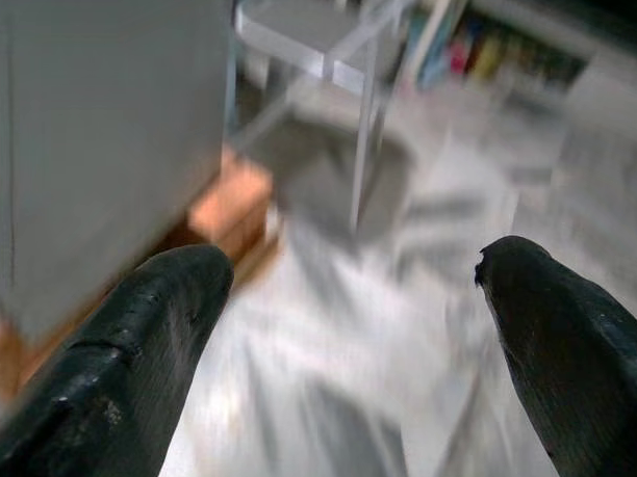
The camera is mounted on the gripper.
Seen from the camera, the point at (294, 277) lies at a depth of 1.011 meters.
Seen from the camera, the point at (497, 464) lies at a depth of 0.853 meters.
Of the point at (258, 352) and the point at (531, 332), the camera is closer to the point at (531, 332).
